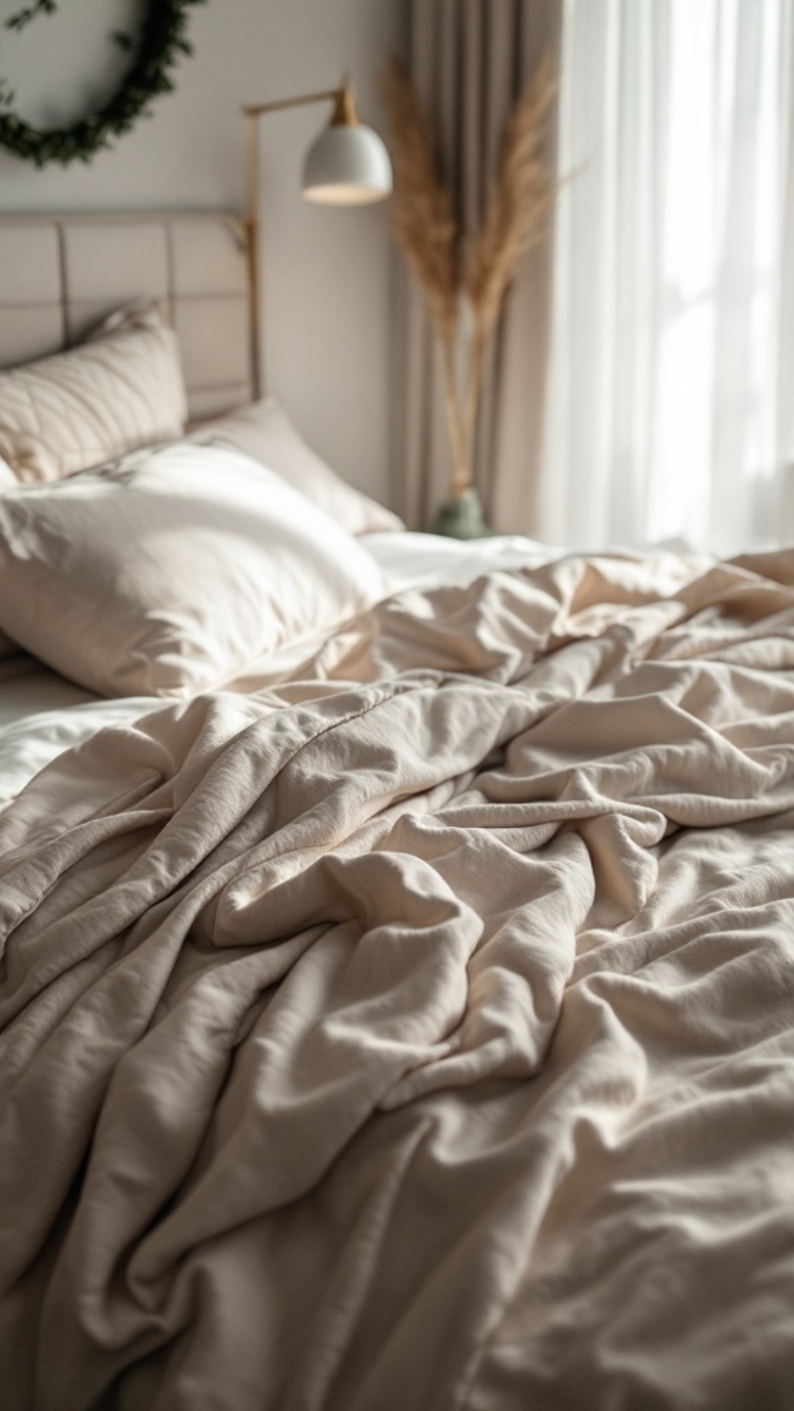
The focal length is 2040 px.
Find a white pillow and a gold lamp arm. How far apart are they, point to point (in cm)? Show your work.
White pillow: at (297, 465), depth ≈ 363.5 cm
Gold lamp arm: at (254, 193), depth ≈ 391.2 cm
Gap in the image plane ≈ 56.0 cm
Depth gap = 391.2 - 363.5 = 27.7 cm
Total distance = √(gap in the image plane² + depth gap²) = √(56.0² + 27.7²) = 62.5 cm
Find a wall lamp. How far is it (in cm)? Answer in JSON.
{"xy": [323, 177], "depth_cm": 362.8}
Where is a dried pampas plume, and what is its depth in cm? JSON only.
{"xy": [485, 248], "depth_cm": 414.7}
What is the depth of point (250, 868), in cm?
235.9
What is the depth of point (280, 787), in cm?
246.5
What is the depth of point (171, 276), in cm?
380.9
